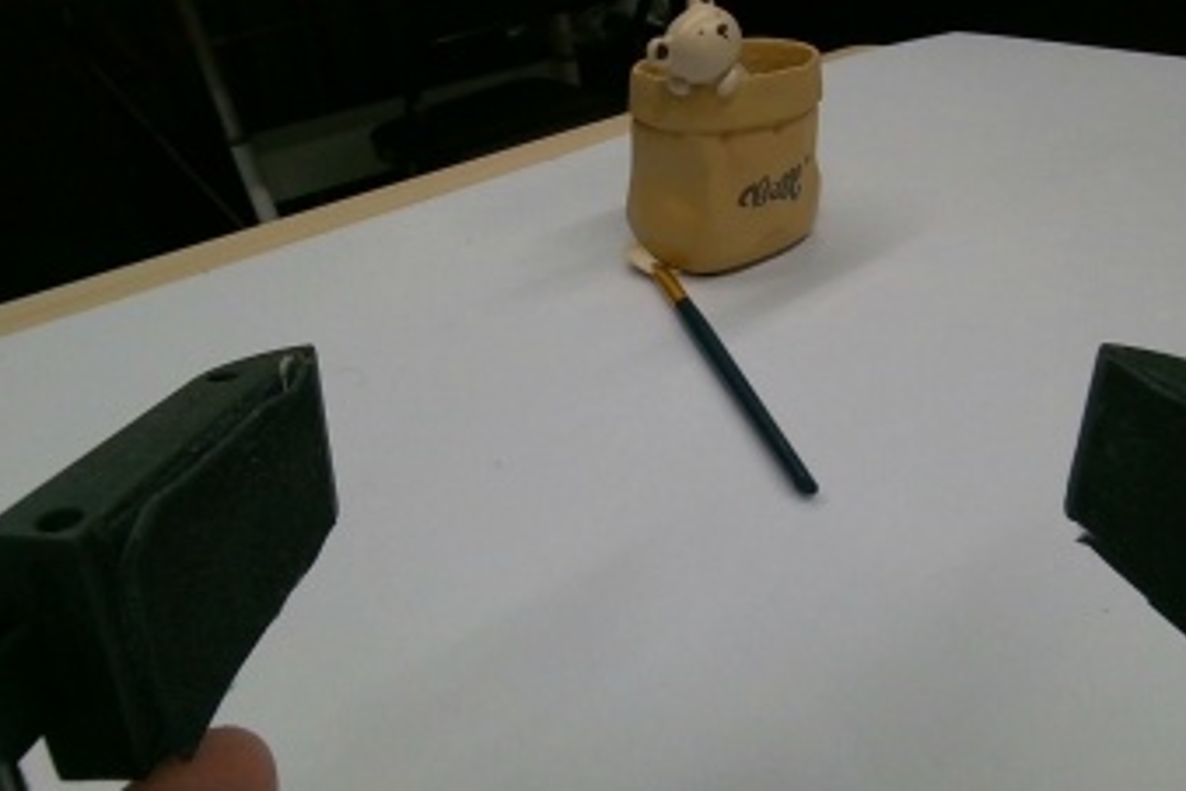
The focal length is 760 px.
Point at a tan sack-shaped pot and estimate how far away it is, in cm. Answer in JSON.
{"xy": [725, 176], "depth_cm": 29.3}
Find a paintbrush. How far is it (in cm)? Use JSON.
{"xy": [638, 257], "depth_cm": 32.4}
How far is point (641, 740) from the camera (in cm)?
15.5
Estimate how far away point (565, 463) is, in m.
0.23
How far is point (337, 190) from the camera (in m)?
1.65
